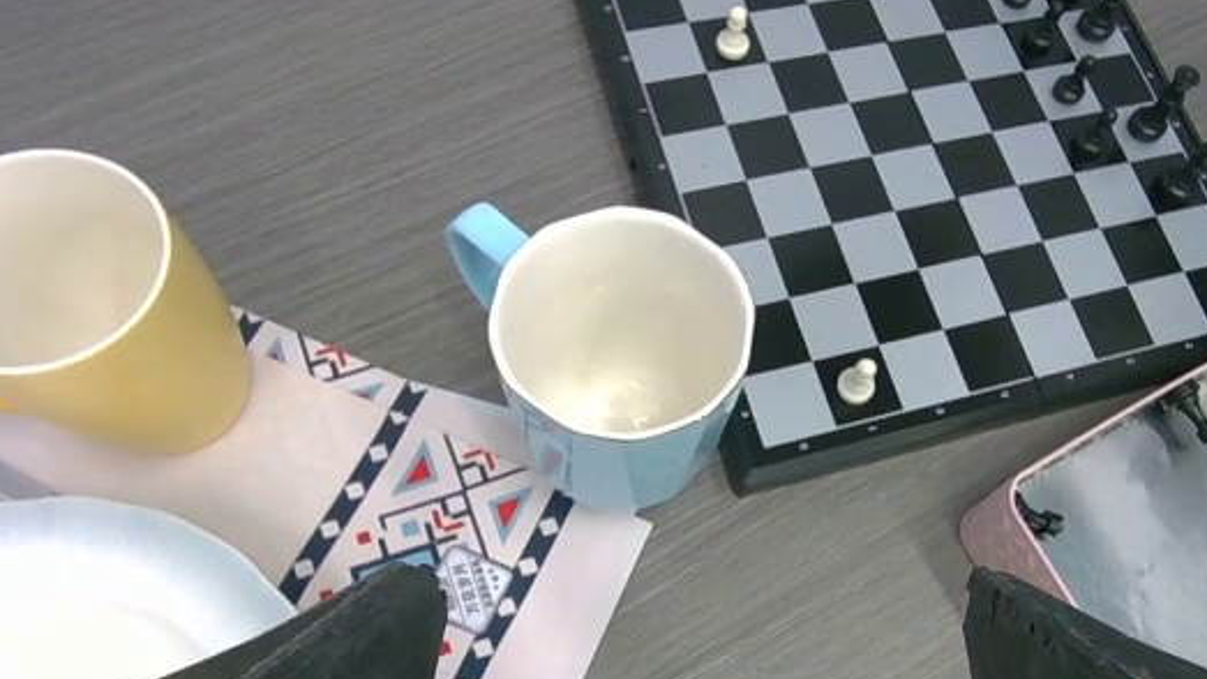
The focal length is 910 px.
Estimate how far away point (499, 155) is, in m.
0.43
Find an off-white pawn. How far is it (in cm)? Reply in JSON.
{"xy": [732, 45], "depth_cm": 43.5}
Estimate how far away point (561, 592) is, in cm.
36.4
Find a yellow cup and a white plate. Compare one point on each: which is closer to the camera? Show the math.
Yellow cup: at (111, 342), depth ≈ 27.2 cm
White plate: at (107, 597), depth ≈ 32.1 cm
Comparison: 27.2 < 32.1
Closer to the camera: yellow cup
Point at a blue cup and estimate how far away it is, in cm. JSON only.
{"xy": [619, 310], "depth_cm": 34.2}
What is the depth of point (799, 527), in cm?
38.5
